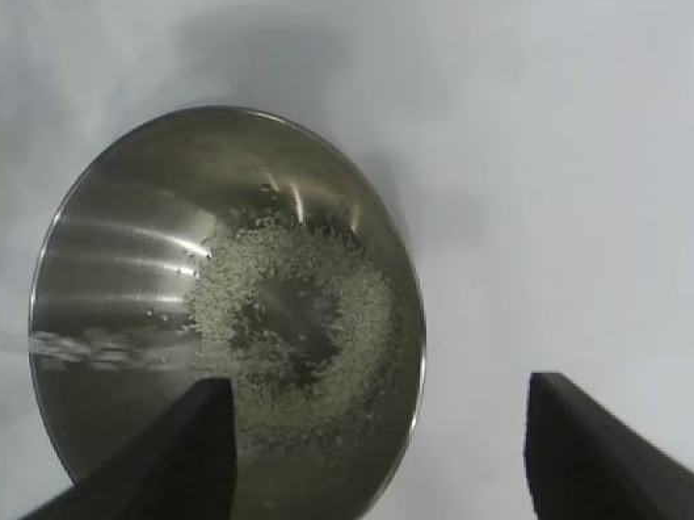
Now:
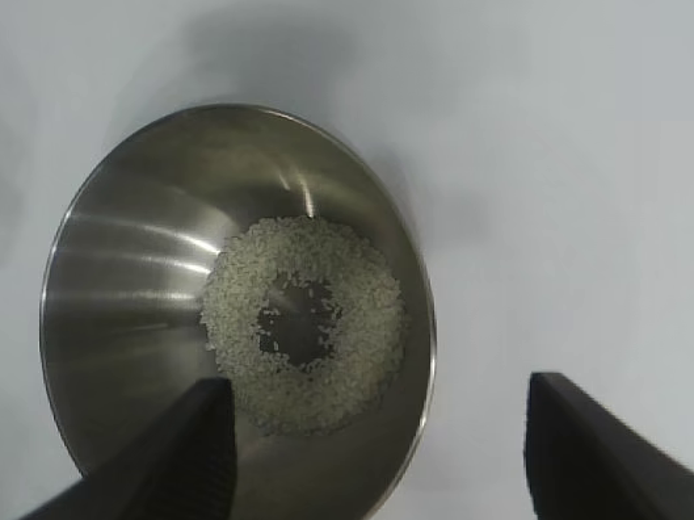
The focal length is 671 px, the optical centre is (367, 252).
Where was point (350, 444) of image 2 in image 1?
[342, 447]
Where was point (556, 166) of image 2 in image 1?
[546, 167]
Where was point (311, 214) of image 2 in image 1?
[301, 216]
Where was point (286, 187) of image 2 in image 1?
[276, 189]
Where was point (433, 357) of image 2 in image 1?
[423, 358]
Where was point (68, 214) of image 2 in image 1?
[57, 217]
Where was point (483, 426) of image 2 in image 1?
[474, 428]
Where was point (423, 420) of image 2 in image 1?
[413, 423]
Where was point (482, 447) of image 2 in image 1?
[473, 449]
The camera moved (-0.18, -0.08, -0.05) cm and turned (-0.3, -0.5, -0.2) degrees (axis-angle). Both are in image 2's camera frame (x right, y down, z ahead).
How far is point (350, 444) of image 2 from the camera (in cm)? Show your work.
In image 1: (342, 447)
Lens distortion: small
With the camera's turn undone = (342, 447) rotated by (0.3, 0.5, 0.2) degrees = (347, 443)
Shift in x = 347 - 350 = -3 px, too small to triangulate
Depth ≈ 34.3 cm
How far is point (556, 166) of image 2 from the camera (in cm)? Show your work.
In image 1: (546, 167)
Lens distortion: small
With the camera's turn undone = (546, 167) rotated by (0.3, 0.5, 0.2) degrees = (553, 164)
Shift in x = 553 - 556 = -3 px, too small to triangulate
Depth ≈ 34.4 cm
